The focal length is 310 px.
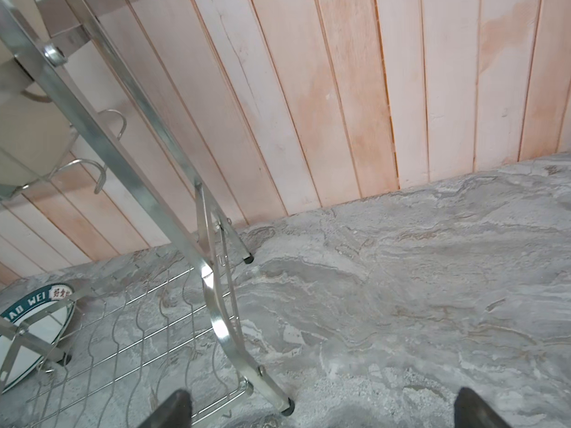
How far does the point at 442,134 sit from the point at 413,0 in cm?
16.9

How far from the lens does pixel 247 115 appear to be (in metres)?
0.473

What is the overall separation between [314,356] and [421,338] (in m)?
0.127

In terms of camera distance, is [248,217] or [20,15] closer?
[20,15]

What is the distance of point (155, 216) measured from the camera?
256mm

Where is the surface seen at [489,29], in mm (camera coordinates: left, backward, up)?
(-248, -359, 209)

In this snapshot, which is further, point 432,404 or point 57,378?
point 57,378

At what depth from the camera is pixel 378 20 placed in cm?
37.8

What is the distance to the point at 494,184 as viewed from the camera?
432 mm

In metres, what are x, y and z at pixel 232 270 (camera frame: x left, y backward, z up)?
(0.085, -0.522, -0.089)

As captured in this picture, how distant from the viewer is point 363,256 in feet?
1.435

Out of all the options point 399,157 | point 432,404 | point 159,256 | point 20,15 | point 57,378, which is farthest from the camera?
point 159,256

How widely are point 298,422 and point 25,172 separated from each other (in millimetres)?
304

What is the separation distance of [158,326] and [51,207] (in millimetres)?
323

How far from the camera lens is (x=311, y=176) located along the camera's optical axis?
0.515 metres

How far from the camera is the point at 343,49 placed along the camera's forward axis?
402 millimetres

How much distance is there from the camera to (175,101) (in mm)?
477

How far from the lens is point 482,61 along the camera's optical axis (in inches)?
14.83

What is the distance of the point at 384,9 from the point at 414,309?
338 millimetres

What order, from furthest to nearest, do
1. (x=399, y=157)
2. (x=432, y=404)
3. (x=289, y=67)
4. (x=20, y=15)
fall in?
(x=399, y=157), (x=289, y=67), (x=432, y=404), (x=20, y=15)

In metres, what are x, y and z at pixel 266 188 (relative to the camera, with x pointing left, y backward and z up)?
(0.031, -0.541, 0.040)

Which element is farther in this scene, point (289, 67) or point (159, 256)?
point (159, 256)

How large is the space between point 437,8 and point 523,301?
1.092 ft
